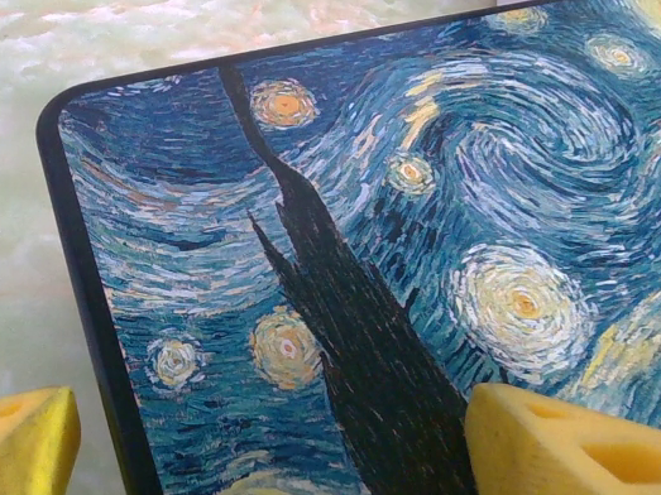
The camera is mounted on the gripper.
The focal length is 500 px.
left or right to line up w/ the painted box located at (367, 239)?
right
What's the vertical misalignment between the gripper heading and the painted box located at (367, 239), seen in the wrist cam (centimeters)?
1.6 centimetres up
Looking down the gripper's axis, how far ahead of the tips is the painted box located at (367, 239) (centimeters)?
~2.6 centimetres
